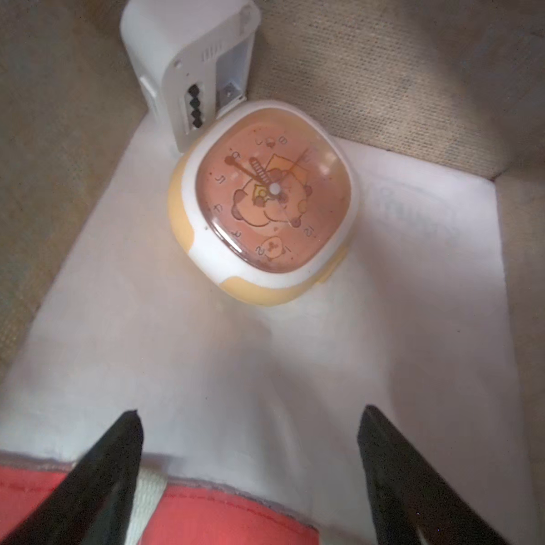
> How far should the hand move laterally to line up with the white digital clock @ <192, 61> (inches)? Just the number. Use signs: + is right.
-0.9
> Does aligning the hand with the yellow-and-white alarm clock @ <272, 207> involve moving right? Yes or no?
yes
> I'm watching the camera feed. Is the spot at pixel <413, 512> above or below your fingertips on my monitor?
below
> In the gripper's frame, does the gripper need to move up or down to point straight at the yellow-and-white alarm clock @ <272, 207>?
up
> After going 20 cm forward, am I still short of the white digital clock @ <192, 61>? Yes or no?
no
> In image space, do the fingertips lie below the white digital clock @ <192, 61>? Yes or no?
yes
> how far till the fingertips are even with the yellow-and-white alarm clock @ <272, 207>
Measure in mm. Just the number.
87
